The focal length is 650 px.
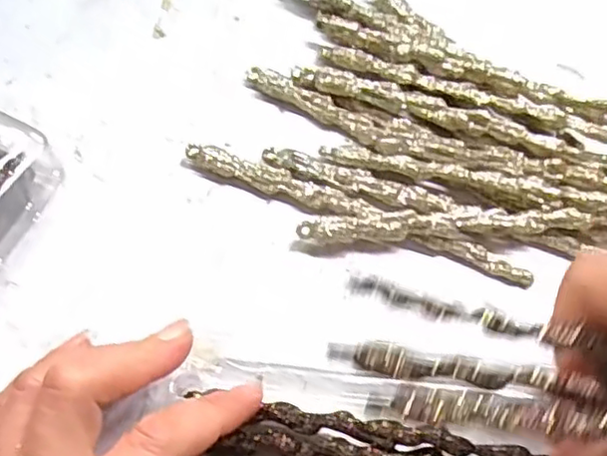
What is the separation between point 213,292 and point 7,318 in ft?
0.284

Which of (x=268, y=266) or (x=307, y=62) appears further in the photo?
(x=307, y=62)

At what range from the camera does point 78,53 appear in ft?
1.093

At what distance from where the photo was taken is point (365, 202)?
11.27 inches

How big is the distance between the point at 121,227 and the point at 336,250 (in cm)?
9.6

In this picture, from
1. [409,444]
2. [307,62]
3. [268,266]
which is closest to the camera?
[409,444]

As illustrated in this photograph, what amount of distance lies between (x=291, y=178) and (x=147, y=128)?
8.0 centimetres

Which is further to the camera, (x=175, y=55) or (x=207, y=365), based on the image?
(x=175, y=55)

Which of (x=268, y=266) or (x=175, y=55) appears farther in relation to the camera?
(x=175, y=55)

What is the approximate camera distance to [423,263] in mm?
280

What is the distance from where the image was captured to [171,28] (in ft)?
1.121

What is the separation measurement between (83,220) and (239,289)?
0.259 ft

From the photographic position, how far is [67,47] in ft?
1.099

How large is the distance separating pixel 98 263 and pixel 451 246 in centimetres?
15.1

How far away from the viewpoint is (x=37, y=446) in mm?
194

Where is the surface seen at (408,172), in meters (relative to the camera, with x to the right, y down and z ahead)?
(0.044, -0.024, 0.290)

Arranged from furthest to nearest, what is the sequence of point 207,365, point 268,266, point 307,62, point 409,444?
point 307,62
point 268,266
point 207,365
point 409,444

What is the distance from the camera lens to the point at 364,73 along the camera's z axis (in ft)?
1.051

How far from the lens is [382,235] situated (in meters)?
0.275

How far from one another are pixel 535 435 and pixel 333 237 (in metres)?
0.104

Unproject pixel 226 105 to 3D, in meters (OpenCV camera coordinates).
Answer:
(-0.039, -0.060, 0.320)

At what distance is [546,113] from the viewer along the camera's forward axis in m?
0.294

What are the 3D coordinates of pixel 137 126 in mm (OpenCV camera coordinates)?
(-82, -50, 313)
